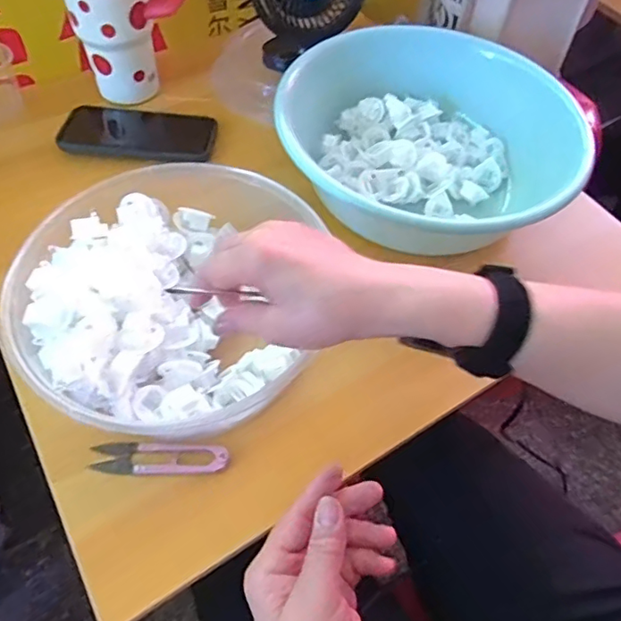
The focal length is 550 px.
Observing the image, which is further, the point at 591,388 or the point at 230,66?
the point at 230,66

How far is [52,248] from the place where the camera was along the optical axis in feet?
1.402

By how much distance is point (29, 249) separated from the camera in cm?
41.6

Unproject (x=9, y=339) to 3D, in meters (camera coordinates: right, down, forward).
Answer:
(-0.206, 0.020, 0.385)

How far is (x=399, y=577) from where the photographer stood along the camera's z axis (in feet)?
1.724

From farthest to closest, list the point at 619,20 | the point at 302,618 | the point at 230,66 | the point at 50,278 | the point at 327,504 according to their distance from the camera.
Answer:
the point at 619,20, the point at 230,66, the point at 50,278, the point at 327,504, the point at 302,618

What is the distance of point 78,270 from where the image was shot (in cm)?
41.9

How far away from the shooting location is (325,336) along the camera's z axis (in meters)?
0.311

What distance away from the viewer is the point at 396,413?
1.482 feet

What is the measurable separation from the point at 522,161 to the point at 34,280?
485mm

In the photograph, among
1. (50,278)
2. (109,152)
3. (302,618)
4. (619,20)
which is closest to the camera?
(302,618)

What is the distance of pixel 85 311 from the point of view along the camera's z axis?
0.403 m

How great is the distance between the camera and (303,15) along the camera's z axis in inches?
23.94

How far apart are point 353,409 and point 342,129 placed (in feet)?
1.067

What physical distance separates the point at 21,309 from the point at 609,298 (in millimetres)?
388

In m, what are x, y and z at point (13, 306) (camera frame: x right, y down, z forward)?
(-0.209, -0.003, 0.395)

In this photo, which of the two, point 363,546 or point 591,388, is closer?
point 591,388

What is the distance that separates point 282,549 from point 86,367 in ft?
0.580

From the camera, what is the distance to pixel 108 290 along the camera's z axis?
1.353 ft

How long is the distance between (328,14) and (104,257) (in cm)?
39.0

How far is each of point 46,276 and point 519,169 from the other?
0.471m

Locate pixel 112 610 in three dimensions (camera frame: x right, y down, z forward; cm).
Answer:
(-13.0, 19.6, 37.6)
